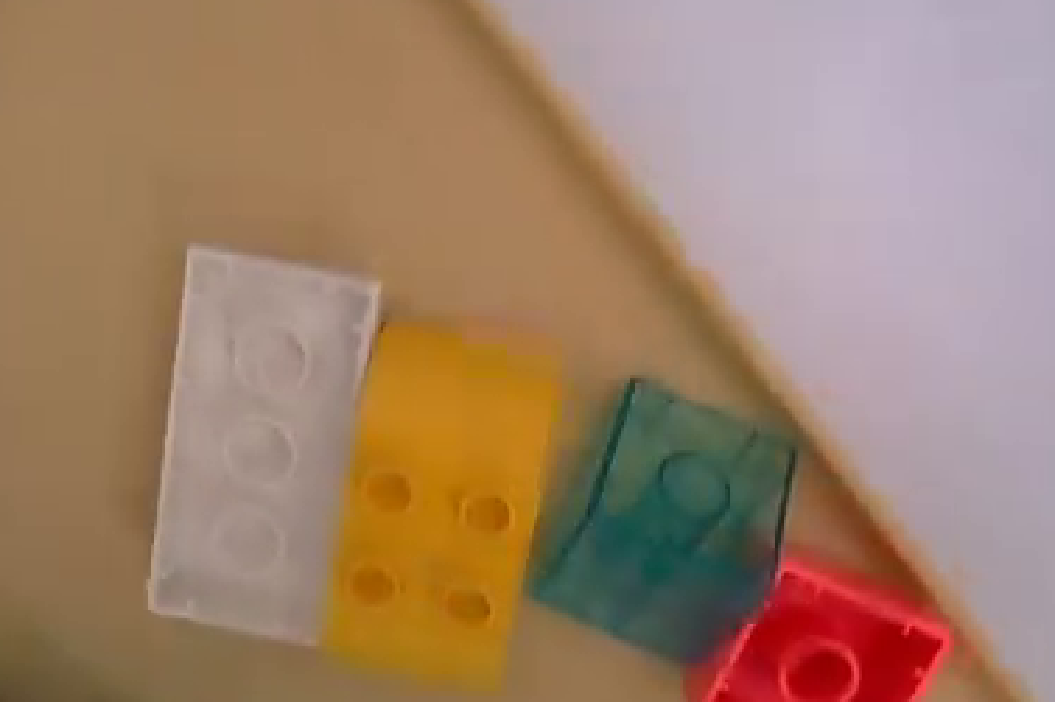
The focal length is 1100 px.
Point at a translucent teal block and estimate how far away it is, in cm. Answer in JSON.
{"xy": [659, 552], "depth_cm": 18.7}
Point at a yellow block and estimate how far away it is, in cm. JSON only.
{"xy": [457, 412], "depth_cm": 17.6}
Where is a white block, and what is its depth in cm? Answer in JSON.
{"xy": [278, 337], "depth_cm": 18.2}
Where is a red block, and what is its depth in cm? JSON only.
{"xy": [818, 683], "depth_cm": 18.3}
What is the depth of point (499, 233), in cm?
18.6
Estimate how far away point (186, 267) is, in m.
0.179
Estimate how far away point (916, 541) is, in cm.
18.9
